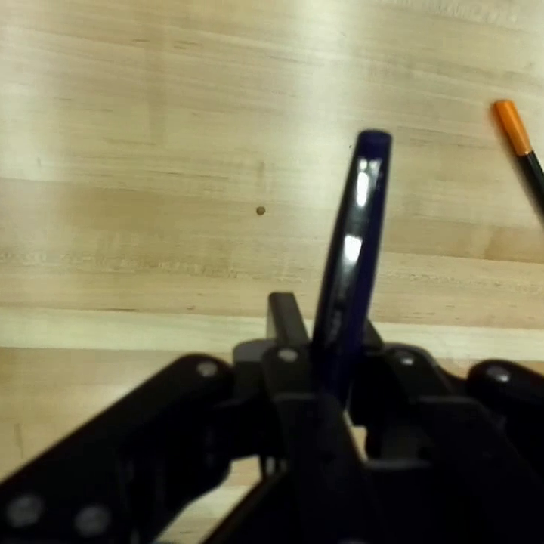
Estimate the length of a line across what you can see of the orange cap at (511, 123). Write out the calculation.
True size ≈ 4.0 cm
Edges: (501, 100), (525, 154)
Size in the image = √((525 − 501)² + (154 − 100)²) = 59 px
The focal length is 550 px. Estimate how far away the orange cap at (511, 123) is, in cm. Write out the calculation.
Distance = focal length × true size / size in the image = 550 × 4.0 / 59 = 37.3 cm
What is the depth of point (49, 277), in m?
0.34
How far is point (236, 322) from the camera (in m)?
0.37
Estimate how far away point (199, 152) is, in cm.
33.9
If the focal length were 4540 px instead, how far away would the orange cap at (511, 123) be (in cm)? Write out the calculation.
Distance = focal length × true size / size in the image = 4540 × 4.0 / 59 = 307.8 cm
